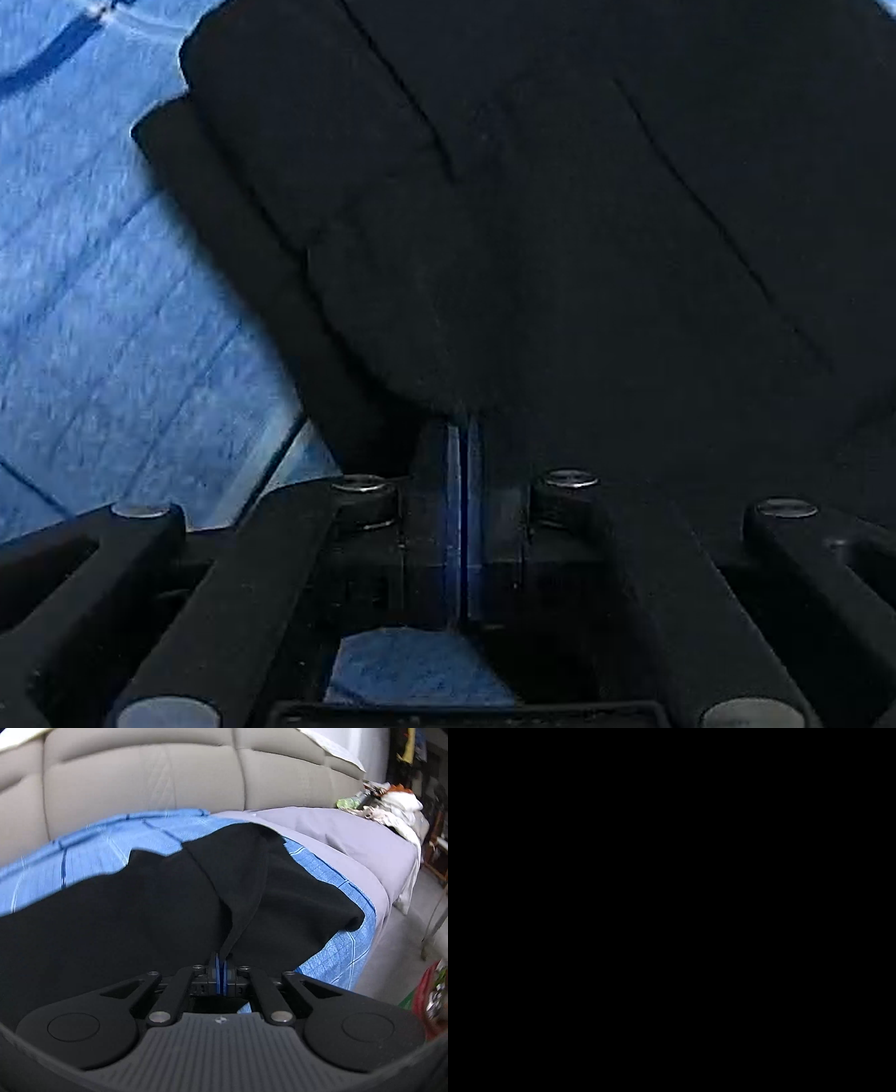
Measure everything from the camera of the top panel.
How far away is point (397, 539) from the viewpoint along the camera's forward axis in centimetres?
11.0

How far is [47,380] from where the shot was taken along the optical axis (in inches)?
7.11

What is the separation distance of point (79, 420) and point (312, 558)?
10.6cm

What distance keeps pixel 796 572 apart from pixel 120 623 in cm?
6.0

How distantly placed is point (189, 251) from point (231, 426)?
3.9 centimetres

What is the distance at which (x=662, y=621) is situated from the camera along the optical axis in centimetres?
7.8

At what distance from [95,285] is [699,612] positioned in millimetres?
150

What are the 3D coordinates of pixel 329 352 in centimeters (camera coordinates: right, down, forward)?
(-2.2, -0.2, 18.8)

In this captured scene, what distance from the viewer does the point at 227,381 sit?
0.190 metres

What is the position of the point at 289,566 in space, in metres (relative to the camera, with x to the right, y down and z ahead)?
(-0.014, 0.019, 0.089)

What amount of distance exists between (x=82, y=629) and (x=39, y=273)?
5.18 inches

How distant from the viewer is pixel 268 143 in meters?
0.199

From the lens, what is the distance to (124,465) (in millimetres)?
179

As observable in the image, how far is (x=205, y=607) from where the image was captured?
0.079 m

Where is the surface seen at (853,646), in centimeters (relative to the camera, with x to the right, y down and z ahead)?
(3.2, 2.4, 7.4)

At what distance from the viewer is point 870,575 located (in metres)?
0.088

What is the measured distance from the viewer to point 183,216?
7.93 inches

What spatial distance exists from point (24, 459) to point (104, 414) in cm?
1.8
